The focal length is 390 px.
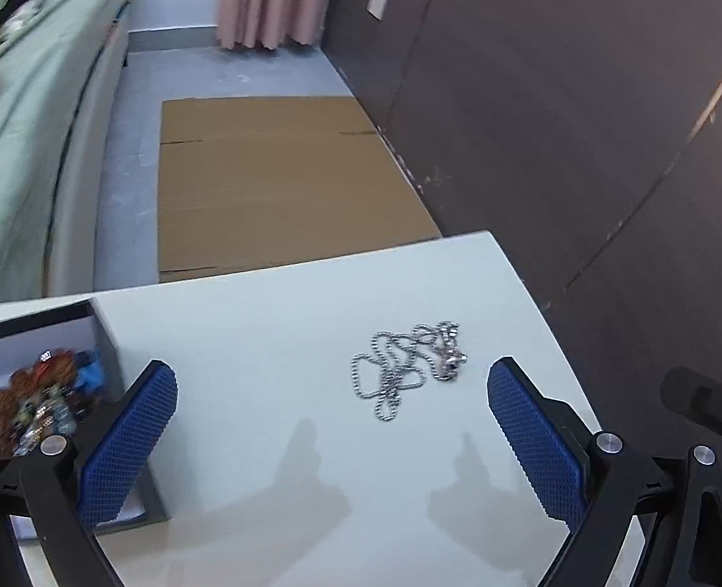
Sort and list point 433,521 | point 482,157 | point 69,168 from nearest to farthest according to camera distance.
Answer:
point 433,521 → point 69,168 → point 482,157

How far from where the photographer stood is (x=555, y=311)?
2.323 feet

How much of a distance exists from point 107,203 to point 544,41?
102.9cm

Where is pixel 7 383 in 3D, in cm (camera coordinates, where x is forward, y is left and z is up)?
(16.2, 21.3, -6.4)

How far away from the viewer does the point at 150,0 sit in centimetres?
103.0

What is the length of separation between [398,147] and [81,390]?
109.7 centimetres

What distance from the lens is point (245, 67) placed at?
1267 millimetres

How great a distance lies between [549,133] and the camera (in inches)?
25.00

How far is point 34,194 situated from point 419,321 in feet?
1.415

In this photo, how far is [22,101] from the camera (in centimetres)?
31.7

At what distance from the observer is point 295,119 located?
1135mm

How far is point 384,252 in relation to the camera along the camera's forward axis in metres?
0.317

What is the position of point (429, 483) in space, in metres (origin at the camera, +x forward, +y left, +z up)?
(0.226, -0.045, -0.121)

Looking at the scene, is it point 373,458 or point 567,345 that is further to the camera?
point 567,345

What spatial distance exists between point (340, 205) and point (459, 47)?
50.1 cm

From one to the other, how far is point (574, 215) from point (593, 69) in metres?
0.268

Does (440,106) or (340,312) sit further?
(440,106)

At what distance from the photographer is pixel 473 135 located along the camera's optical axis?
82.6 cm

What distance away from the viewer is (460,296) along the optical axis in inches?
12.31

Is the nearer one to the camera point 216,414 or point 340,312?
point 216,414

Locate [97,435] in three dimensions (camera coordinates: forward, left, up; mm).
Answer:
(66, 55, -33)

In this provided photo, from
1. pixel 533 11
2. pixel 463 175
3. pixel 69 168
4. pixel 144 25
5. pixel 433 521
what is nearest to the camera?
pixel 433 521

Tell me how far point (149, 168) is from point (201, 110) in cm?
31.4
